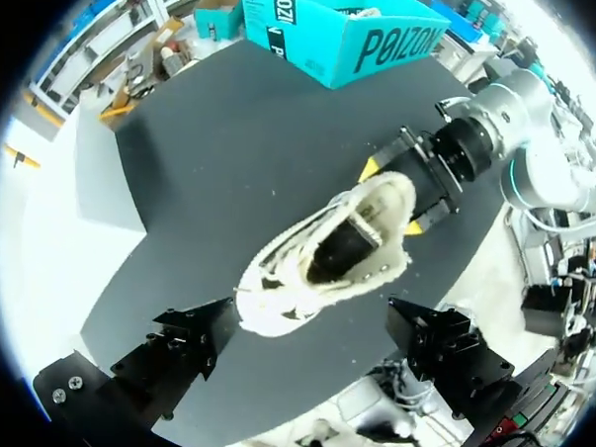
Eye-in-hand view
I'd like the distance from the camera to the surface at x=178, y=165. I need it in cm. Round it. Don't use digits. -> twenty-nine centimetres
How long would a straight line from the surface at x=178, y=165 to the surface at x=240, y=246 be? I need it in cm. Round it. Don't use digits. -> seventeen centimetres
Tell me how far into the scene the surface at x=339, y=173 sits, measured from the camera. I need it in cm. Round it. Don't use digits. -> twenty-nine centimetres
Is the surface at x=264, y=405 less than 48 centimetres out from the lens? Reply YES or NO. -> YES
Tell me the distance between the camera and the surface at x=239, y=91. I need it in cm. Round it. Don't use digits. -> thirty-one centimetres
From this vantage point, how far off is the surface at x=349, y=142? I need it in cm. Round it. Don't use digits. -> thirty centimetres
